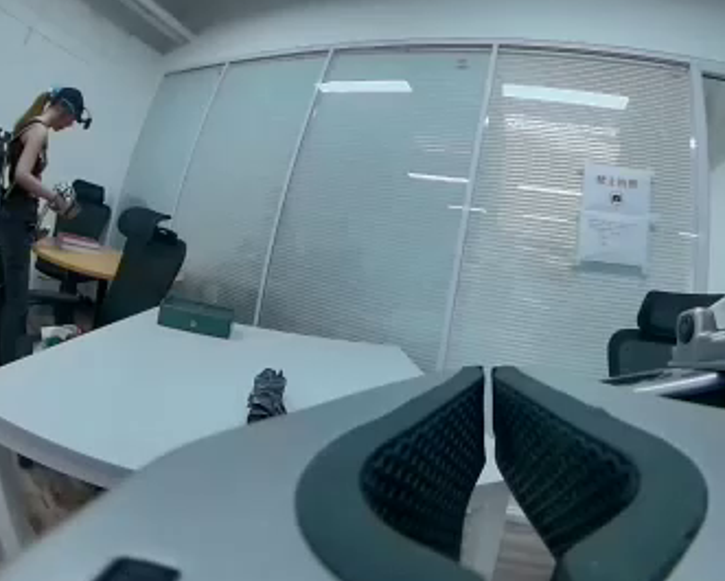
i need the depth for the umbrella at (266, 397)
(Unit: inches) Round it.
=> Depth: 26 in.
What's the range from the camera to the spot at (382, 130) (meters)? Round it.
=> 1.65 m, roughly.
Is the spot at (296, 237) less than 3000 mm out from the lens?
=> yes
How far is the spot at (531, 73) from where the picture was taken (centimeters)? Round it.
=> Roughly 125 cm.
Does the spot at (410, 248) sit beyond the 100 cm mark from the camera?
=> yes
